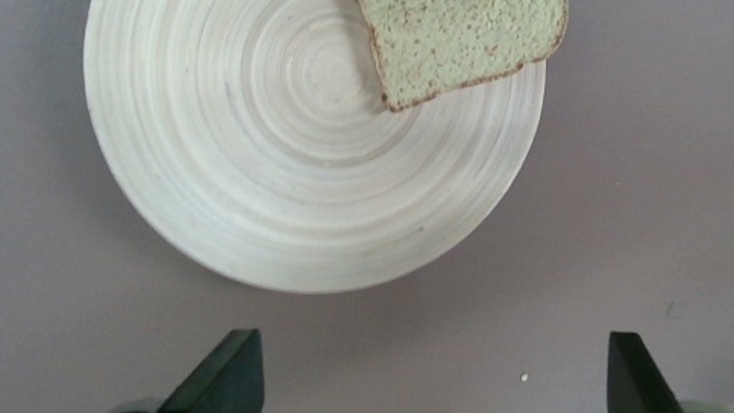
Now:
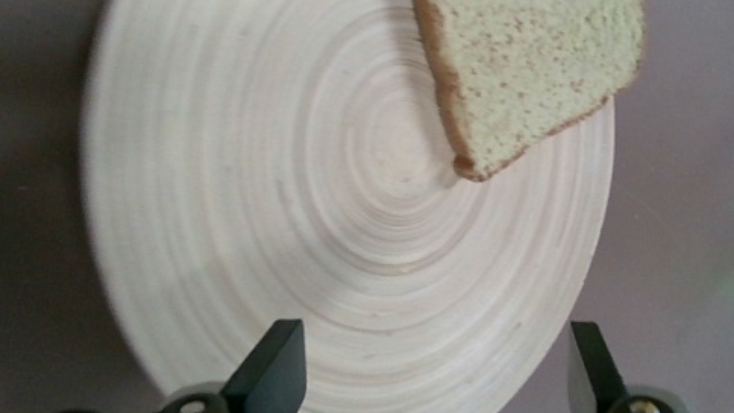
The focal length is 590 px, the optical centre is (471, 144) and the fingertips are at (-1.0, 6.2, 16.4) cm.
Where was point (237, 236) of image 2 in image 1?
[189, 111]
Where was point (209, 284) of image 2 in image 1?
[163, 135]
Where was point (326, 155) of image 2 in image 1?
[267, 72]
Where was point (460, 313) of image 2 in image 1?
[370, 206]
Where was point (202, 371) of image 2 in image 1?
[151, 184]
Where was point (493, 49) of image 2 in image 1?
[407, 13]
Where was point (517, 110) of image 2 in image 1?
[429, 62]
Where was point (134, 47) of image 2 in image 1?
out of view
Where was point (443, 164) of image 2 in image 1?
[373, 95]
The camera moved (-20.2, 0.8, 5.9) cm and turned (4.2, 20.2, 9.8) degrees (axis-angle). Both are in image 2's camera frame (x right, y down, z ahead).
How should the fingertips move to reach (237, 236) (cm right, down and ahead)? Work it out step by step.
In image 1: (189, 111)
Lens distortion: small
Corrected for the turn = (189, 111) rotated by (-4.2, -20.2, -9.8) degrees = (-132, 236)
Disparity in x = -132 - 237 = -369 px
Pixels from centre = -132 - 471 = -603 px
Depth = (focal length * move right - pixels from centre * move ahead) / disparity = (590 * (-20.2) - (-603) * 5.9) / (-369) = (-11918 - (-3557.7)) / (-369) = -8360.3 / (-369) = 22.7 cm
Right of the camera = (x - centre x) * depth / focal length = (237 - 471) * 22.7 / 590 = -9.0 cm
Down from the camera = (y - centre y) * depth / focal length = (236 - 144) * 22.7 / 590 = 3.5 cm
From the fingertips = (right, down, depth) - fingertips = (-9.0, 3.5, 22.7) - (-1.0, 6.2, 16.4) = (-8.0, -2.7, 6.3) cm
Between the fingers? no
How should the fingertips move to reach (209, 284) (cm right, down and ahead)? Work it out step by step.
In image 1: (163, 135)
Lens distortion: small
Corrected for the turn = (163, 135) rotated by (-4.2, -20.2, -9.8) degrees = (-172, 274)
Disparity in x = -172 - 209 = -381 px
Pixels from centre = -172 - 471 = -643 px
Depth = (focal length * move right - pixels from centre * move ahead) / disparity = (590 * (-20.2) - (-643) * 5.9) / (-381) = (-11918 - (-3793.7)) / (-381) = -8124.3 / (-381) = 21.3 cm
Right of the camera = (x - centre x) * depth / focal length = (209 - 471) * 21.3 / 590 = -9.5 cm
Down from the camera = (y - centre y) * depth / focal length = (284 - 144) * 21.3 / 590 = 5.1 cm
From the fingertips = (right, down, depth) - fingertips = (-9.5, 5.1, 21.3) - (-1.0, 6.2, 16.4) = (-8.5, -1.1, 4.9) cm
Between the fingers? no
